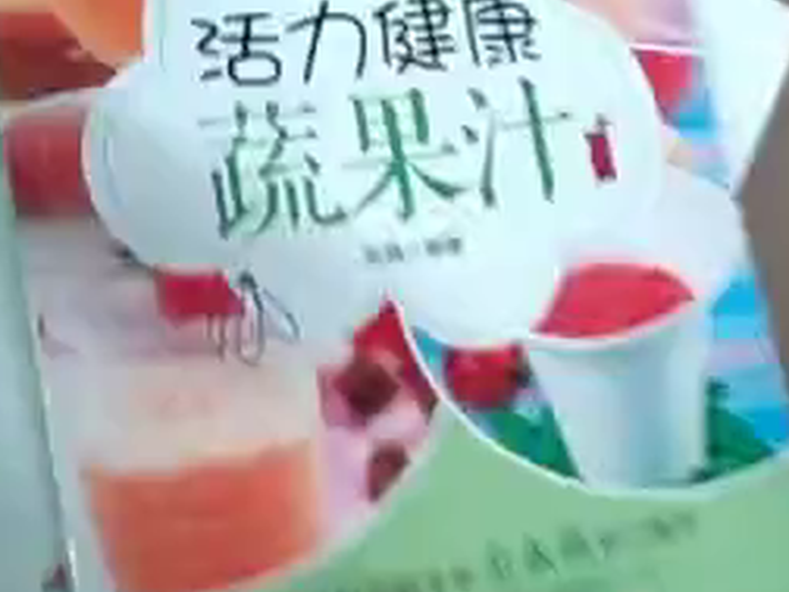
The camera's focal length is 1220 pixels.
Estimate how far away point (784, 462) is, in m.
0.293
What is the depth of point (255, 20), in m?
0.285
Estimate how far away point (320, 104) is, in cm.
28.5
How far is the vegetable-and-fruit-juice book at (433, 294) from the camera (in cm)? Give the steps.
Real size ≈ 17.4 cm
Edge pixels: (38, 363), (744, 240)
Size in the image = sqrt((744 - 38)^2 + (363 - 240)^2) = 717 px
Depth = focal length * real size / size in the image = 1220 * 17.4 / 717 = 29.6 cm
